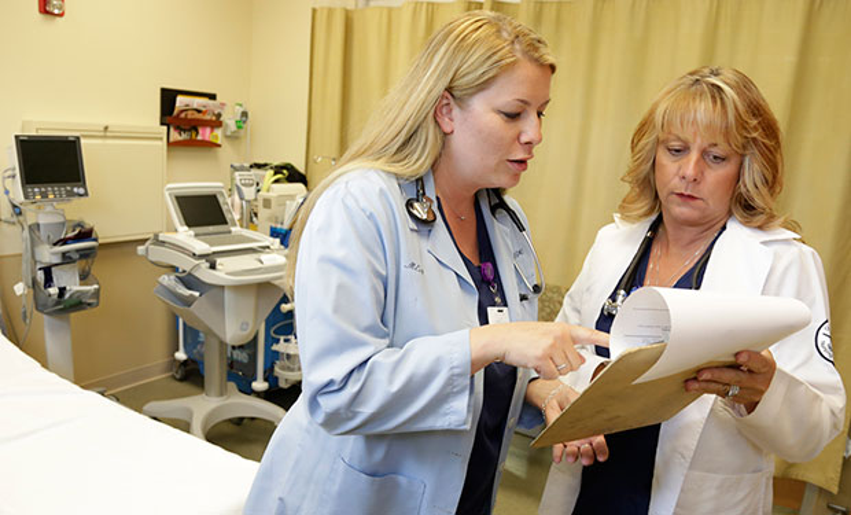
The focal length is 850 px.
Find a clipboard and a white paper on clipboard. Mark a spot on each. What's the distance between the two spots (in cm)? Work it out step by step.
Clipboard: at (669, 356), depth ~ 84.4 cm
White paper on clipboard: at (702, 326), depth ~ 84.0 cm
Difference in the image plane ~ 4.4 cm
Depth difference = 84.4 - 84.0 = 0.4 cm
Straight-line distance = sqrt(difference in the image plane**2 + depth difference**2) = sqrt(4.4**2 + 0.4**2) = 4.4 cm
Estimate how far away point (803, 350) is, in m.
1.09
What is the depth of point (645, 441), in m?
1.17
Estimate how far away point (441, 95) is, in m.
1.02
